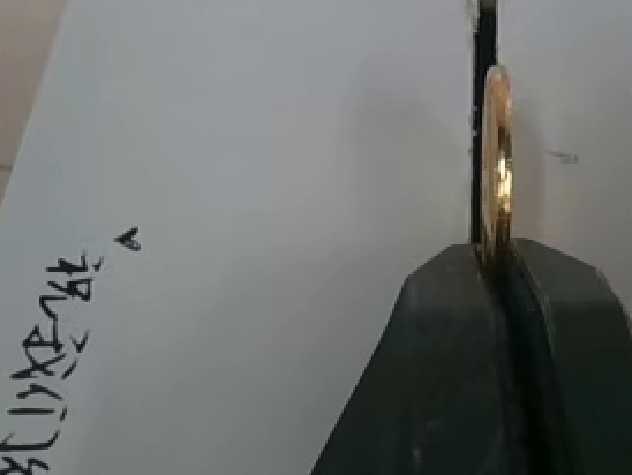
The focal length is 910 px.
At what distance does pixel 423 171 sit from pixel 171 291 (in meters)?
0.04

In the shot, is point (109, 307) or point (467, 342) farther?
point (109, 307)

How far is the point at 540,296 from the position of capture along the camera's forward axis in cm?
7.7

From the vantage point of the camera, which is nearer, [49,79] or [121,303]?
[121,303]

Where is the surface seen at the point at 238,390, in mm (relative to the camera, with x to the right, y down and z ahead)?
(-9, 18, 108)

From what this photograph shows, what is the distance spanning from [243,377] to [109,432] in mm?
17

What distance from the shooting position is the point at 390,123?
12.3 centimetres

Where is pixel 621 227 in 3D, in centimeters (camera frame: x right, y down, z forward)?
(3.7, -0.1, 10.8)

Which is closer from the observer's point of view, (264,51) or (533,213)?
(533,213)

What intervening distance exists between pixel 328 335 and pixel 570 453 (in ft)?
0.16

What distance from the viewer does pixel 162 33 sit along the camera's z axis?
0.458 ft

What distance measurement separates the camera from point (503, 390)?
0.07m

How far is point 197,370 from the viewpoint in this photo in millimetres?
111

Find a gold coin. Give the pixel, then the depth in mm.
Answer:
(494, 162), 99 mm

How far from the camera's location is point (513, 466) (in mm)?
63

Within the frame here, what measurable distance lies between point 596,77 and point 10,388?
85mm

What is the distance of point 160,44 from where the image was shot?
0.455ft

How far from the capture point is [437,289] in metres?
0.08
